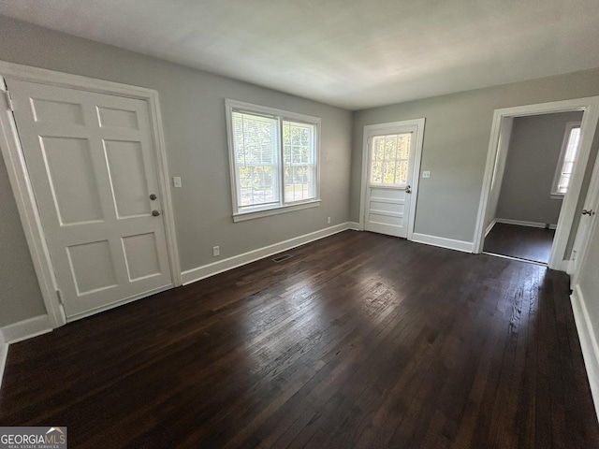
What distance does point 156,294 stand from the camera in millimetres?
2697

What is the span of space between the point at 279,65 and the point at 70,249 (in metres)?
2.71

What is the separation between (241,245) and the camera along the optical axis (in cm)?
344

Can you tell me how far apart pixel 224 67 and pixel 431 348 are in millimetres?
3368

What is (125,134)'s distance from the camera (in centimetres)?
227

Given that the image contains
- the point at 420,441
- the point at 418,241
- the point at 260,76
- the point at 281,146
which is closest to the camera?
the point at 420,441

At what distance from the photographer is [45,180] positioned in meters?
1.96

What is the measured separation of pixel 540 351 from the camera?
183 cm

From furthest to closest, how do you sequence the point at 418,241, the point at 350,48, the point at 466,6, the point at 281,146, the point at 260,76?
the point at 418,241, the point at 281,146, the point at 260,76, the point at 350,48, the point at 466,6

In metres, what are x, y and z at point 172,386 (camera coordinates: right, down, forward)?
(-0.83, 1.06, 1.56)

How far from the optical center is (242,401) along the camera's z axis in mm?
1448

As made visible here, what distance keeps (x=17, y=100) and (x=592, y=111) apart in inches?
222

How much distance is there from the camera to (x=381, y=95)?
3.77 meters

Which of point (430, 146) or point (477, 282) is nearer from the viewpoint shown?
point (477, 282)

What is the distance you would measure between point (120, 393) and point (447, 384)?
211 cm

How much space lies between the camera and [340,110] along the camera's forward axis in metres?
4.63

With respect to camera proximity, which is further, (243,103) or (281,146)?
(281,146)

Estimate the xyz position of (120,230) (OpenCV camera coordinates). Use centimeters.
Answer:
(-178, 6, 236)

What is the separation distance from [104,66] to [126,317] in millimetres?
2294

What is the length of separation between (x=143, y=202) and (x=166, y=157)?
1.73 feet

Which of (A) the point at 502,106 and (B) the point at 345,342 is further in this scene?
(A) the point at 502,106

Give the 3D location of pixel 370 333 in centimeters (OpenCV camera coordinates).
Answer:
(61, 94, 205)

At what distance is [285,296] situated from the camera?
2.63 meters
